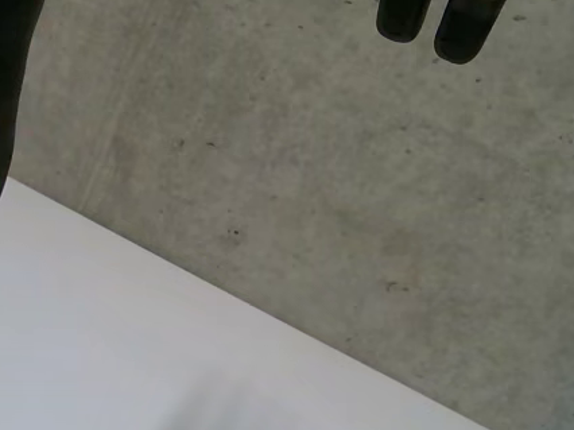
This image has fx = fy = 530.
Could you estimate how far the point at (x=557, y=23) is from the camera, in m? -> The point at (x=557, y=23) sits about 0.580 meters away.
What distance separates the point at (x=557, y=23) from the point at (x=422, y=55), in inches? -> It comes to 5.6 inches.
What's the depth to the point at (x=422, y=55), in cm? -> 60.8 centimeters or so.
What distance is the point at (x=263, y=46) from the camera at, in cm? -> It's roughly 63.3 centimeters from the lens.
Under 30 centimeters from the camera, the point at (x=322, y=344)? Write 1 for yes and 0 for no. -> 0
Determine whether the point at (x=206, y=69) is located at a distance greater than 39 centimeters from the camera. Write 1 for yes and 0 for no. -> 1
